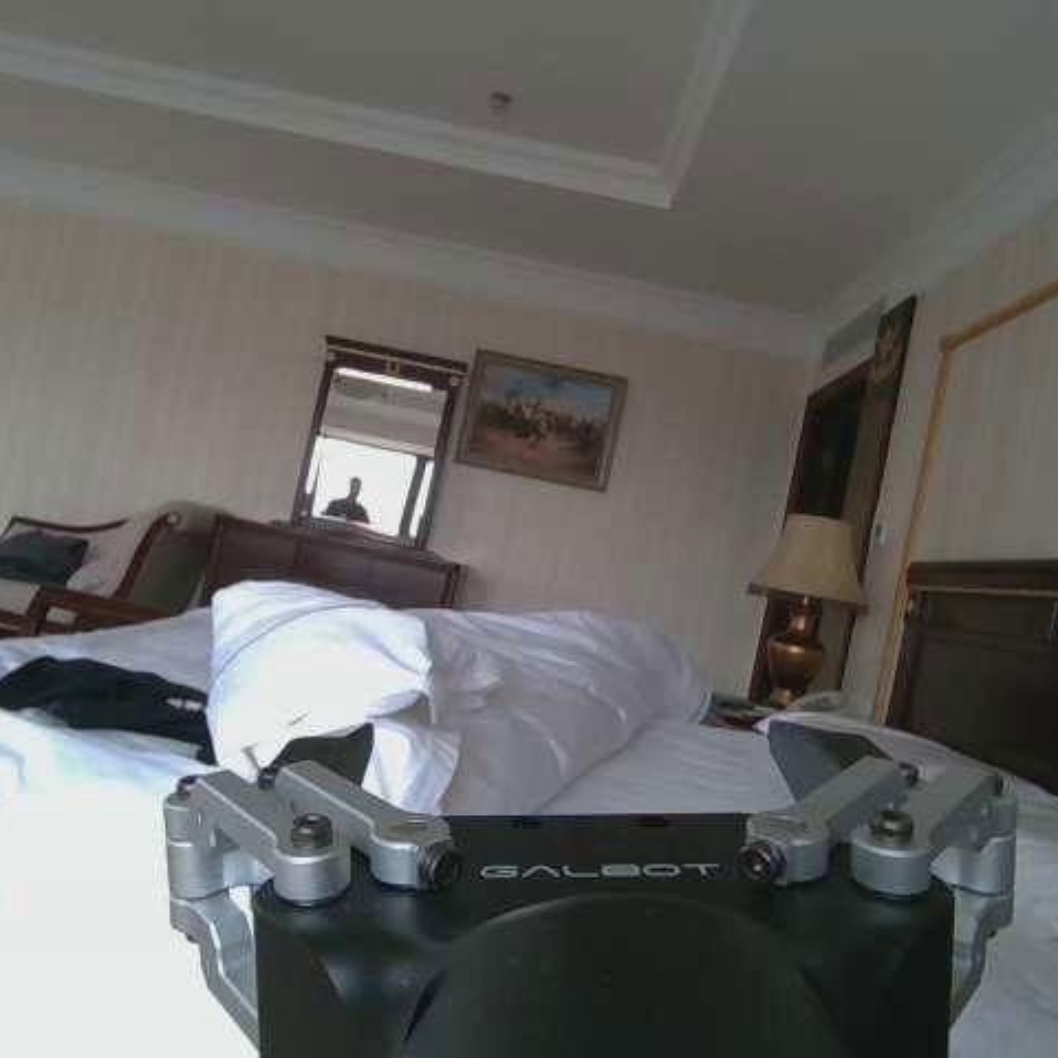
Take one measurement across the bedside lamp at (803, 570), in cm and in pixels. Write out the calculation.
Actual span ~ 55.3 cm
Opposite edges: (793, 514), (820, 664)
Span in the image = sqrt((820 - 793)**2 + (664 - 514)**2) = 152 px
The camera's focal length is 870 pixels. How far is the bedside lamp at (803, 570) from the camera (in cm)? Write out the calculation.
Distance = focal length * actual span / span in the image = 870 * 55.3 / 152 = 316.5 cm
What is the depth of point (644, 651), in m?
2.126
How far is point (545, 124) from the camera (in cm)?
335.5
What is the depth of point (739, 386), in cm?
453.1
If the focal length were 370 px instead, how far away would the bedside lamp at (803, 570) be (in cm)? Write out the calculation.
Distance = focal length * actual span / span in the image = 370 * 55.3 / 152 = 134.6 cm
